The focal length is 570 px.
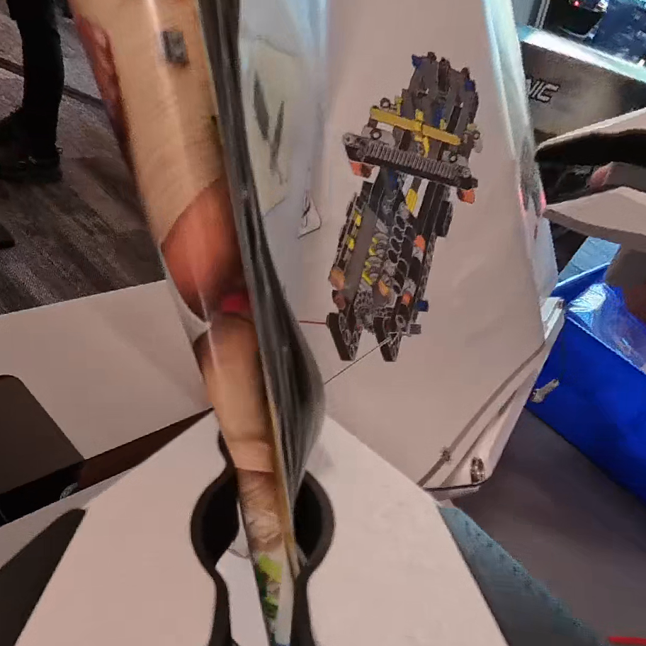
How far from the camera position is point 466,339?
21.5cm

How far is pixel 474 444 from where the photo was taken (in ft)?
0.715

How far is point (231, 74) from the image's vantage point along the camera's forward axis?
0.077 metres

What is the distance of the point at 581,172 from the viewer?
33.9 cm

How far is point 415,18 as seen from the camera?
20.0 cm

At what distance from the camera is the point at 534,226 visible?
26.1cm

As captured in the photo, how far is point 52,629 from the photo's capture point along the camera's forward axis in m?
0.063

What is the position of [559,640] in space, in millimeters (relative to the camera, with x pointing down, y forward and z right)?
(41, 68, 30)

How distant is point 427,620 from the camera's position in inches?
2.73

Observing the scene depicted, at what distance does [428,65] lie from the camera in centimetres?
20.4
